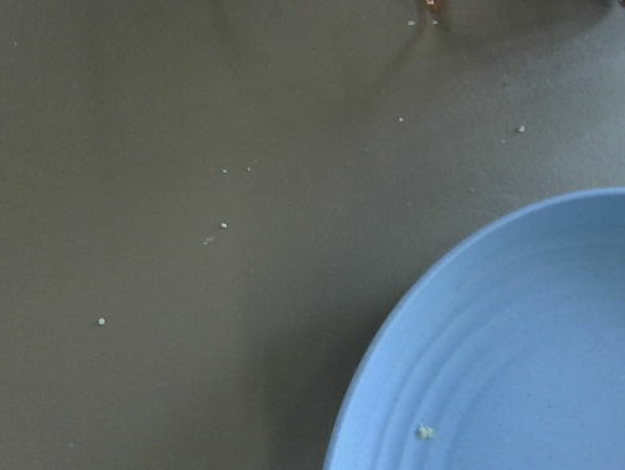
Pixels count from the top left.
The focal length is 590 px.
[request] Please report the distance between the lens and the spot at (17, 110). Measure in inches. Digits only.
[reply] 7.9
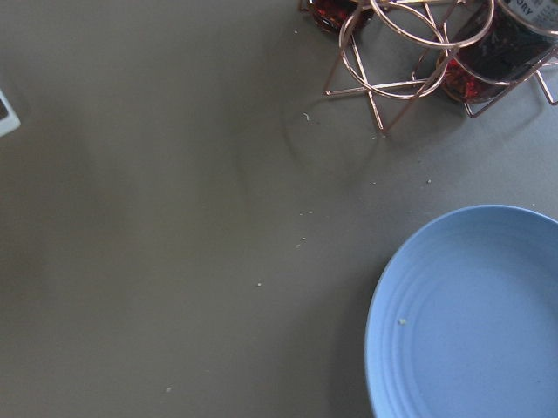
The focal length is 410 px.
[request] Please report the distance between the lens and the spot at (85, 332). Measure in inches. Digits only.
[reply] 11.0
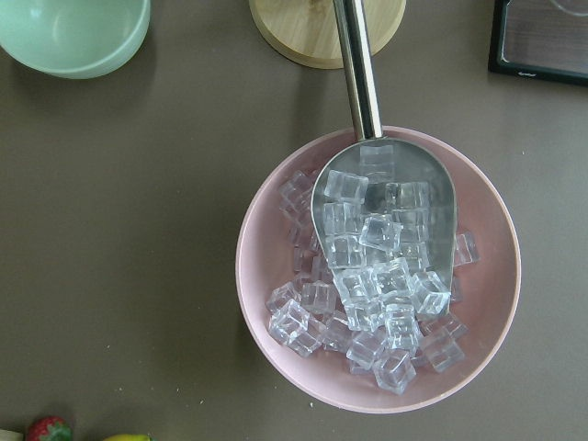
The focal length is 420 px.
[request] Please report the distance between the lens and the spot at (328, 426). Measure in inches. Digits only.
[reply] 14.9
